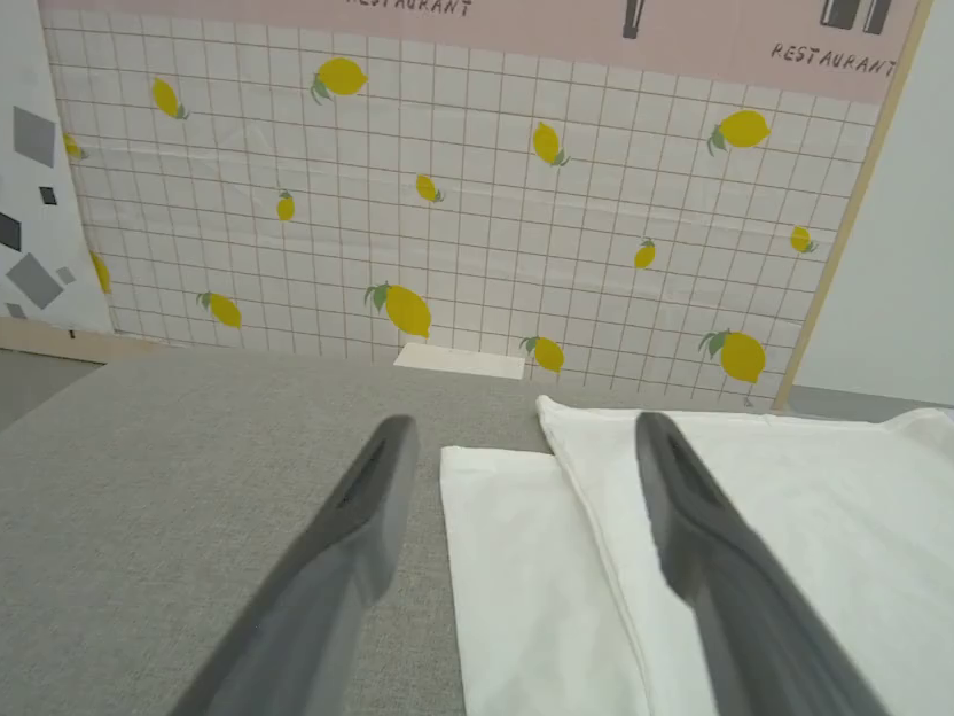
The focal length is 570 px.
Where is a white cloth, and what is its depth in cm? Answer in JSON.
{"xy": [550, 675], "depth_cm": 25.2}
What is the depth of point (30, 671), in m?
0.23
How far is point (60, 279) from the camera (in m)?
1.04
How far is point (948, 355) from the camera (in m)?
1.13
